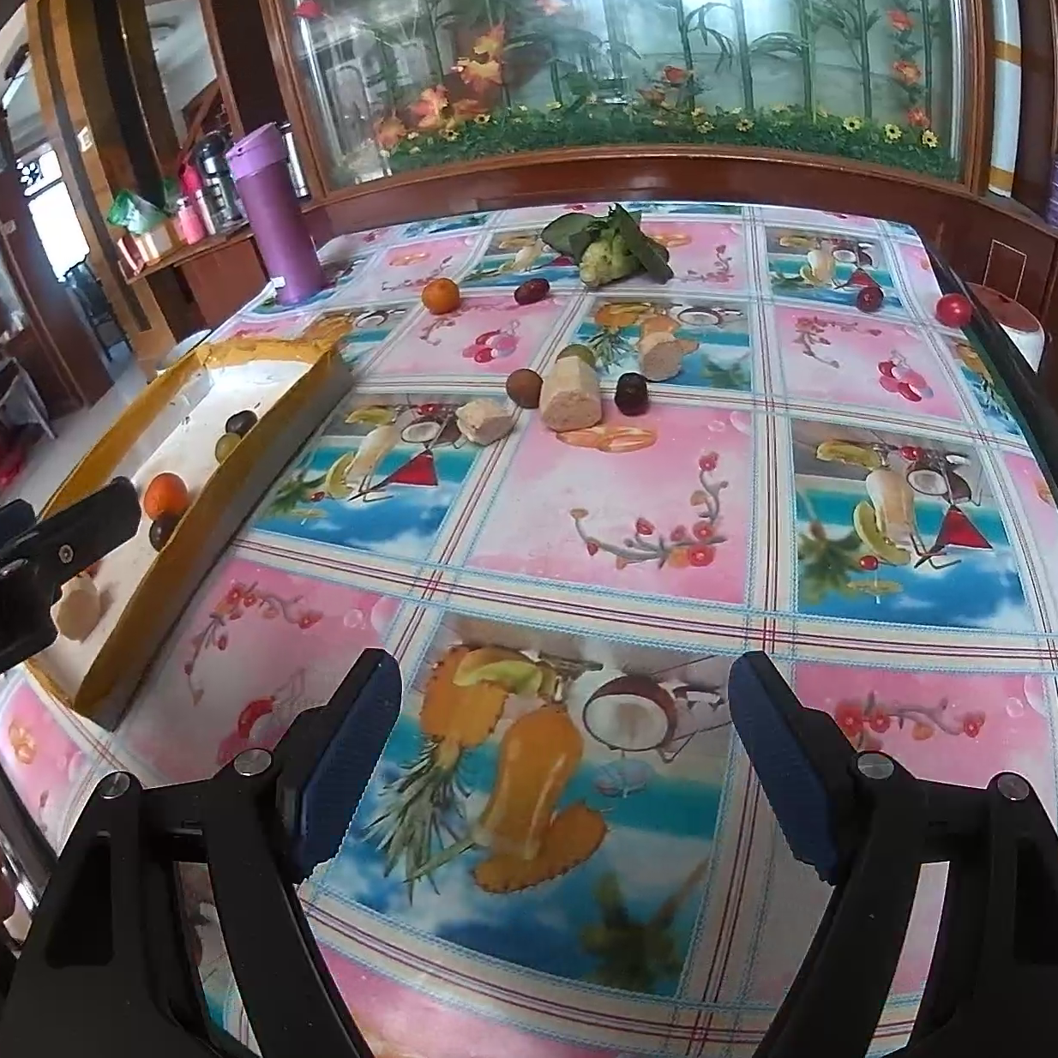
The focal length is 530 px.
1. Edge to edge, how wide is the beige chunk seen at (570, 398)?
3.1 cm
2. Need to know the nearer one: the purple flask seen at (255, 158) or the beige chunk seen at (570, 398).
the beige chunk
